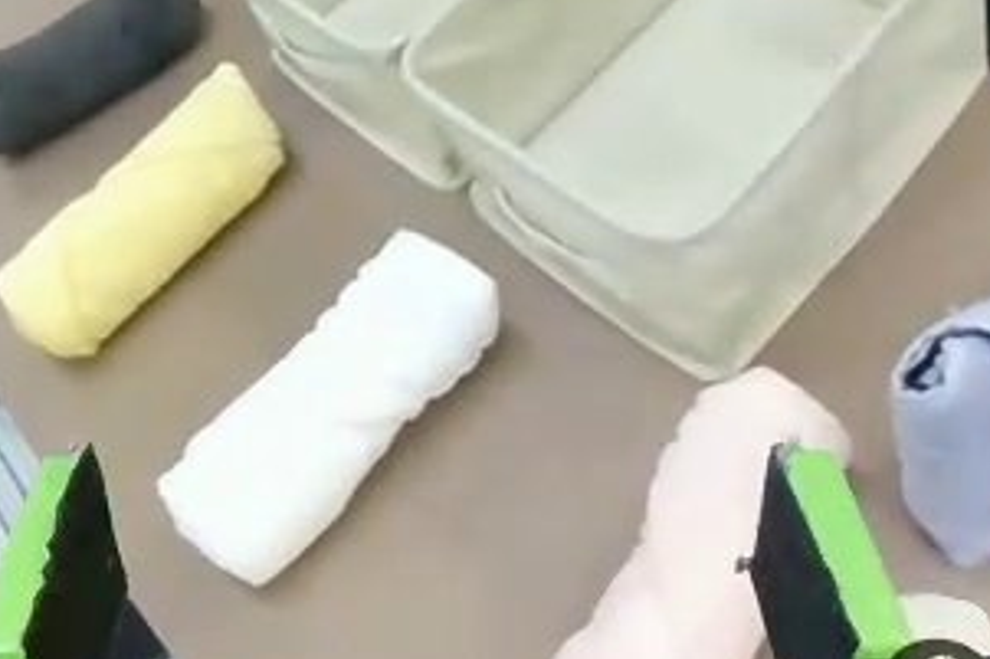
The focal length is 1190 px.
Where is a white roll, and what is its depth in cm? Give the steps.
Position in the image: (273, 470)
Edge pixels: (197, 548), (473, 267)
Size in the image = √((473 − 197)² + (548 − 267)²) = 394 px
Actual size ≈ 21.4 cm
Distance = focal length × actual size / size in the image = 1190 × 21.4 / 394 = 64.6 cm
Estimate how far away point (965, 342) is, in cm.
41.5
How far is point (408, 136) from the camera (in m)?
0.767
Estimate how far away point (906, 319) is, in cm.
61.6
